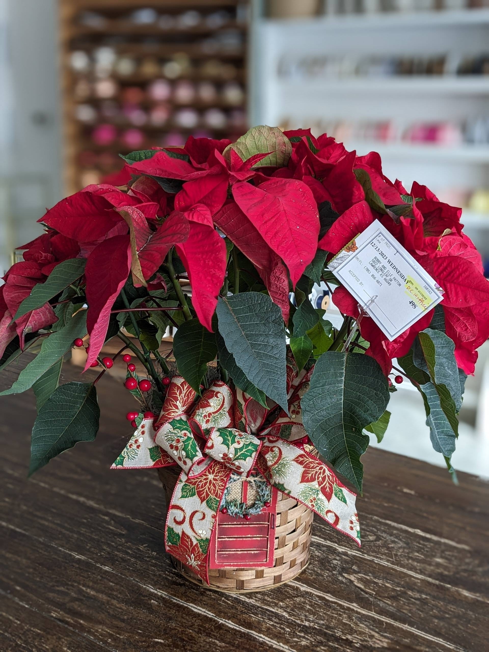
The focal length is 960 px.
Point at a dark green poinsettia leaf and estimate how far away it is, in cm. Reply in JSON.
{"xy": [343, 408], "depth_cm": 96.7}
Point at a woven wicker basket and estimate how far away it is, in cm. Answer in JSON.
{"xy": [283, 549], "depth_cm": 113.0}
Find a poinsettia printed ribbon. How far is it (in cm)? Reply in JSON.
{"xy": [233, 450], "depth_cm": 104.8}
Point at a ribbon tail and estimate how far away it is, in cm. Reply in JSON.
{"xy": [195, 516], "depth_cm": 106.7}
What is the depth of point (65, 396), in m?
1.056
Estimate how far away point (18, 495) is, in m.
1.390
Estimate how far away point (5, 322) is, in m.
1.011
